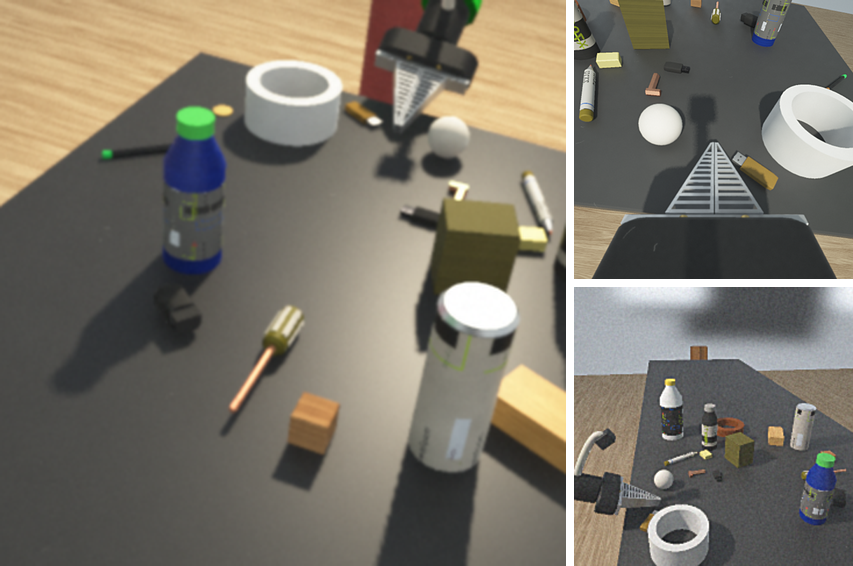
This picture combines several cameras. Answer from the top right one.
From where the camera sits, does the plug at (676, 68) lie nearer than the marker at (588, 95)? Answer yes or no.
No.

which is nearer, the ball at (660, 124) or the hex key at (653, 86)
The ball.

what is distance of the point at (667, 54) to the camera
26.2 centimetres.

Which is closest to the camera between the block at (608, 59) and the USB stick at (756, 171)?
The USB stick.

